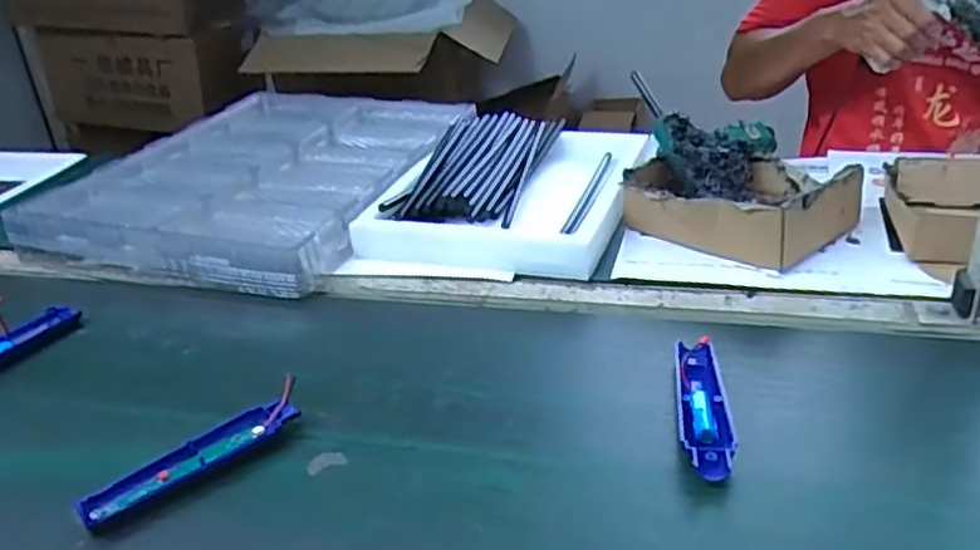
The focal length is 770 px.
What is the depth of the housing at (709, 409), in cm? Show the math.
Opposite edges: (683, 342), (719, 482)
Real size: about 11.8 cm
Apparent size = sqrt((719 - 683)^2 + (482 - 342)^2) = 145 px
Distance from the camera = focal length * real size / apparent size = 770 * 11.8 / 145 = 62.7 cm
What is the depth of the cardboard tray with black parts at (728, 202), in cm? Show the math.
Opposite edges: (630, 168), (853, 228)
Real size: about 27.0 cm
Apparent size = sqrt((853 - 630)^2 + (228 - 168)^2) = 231 px
Distance from the camera = focal length * real size / apparent size = 770 * 27.0 / 231 = 90.0 cm
